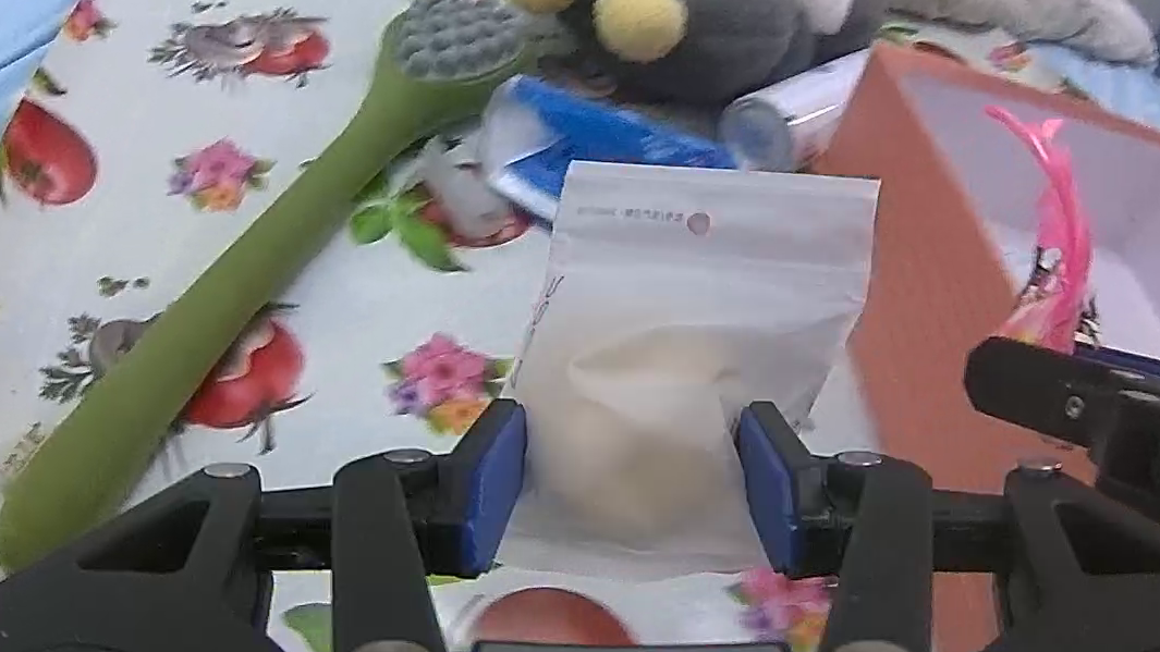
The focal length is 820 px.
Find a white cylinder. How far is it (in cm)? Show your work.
Pixel: (790, 103)
Edge pixels: (788, 79), (819, 154)
Apparent size = √((819 − 788)² + (154 − 79)²) = 81 px
Actual size ≈ 5.5 cm
Depth = focal length × actual size ÷ apparent size = 820 × 5.5 ÷ 81 = 55.7 cm
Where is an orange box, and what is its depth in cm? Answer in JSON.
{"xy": [920, 245], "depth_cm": 39.6}
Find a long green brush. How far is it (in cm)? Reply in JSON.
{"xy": [256, 288], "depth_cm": 34.4}
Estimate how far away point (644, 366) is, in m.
0.15
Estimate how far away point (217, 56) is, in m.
0.48
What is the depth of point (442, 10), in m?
0.50
